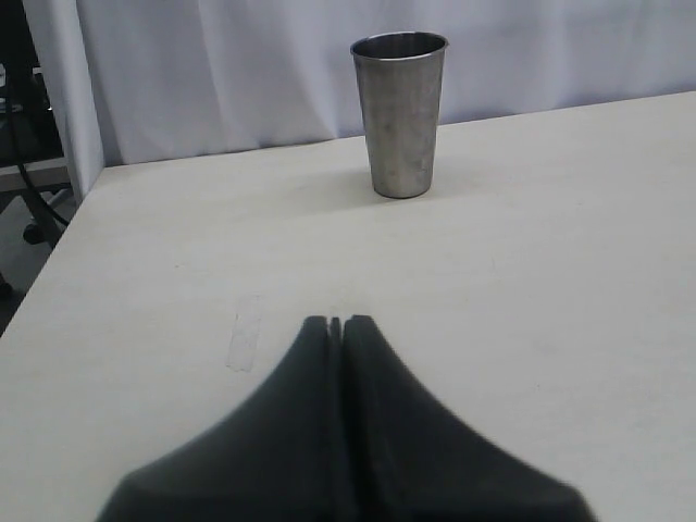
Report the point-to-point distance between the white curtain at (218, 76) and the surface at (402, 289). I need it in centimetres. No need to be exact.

37cm

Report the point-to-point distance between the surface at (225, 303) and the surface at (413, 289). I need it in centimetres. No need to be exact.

15cm

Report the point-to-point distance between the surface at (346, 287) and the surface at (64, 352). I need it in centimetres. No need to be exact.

22cm

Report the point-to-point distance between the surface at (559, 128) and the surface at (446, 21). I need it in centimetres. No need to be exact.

19cm

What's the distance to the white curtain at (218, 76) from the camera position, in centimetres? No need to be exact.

64cm

